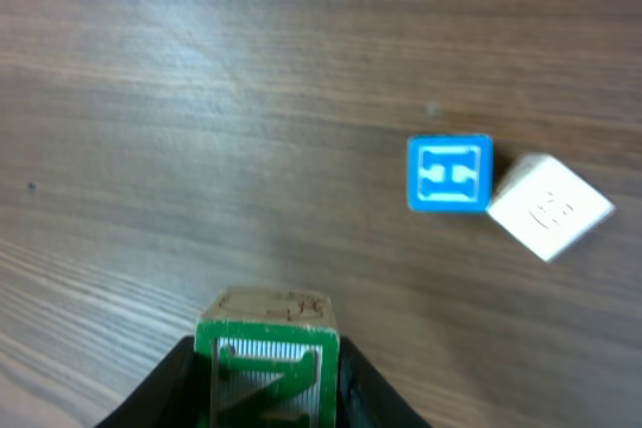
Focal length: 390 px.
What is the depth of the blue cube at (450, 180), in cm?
15.6
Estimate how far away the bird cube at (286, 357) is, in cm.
8.2
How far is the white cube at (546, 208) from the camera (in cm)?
13.8
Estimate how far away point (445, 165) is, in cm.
15.5
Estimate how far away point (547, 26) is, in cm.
16.1
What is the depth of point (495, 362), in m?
0.188
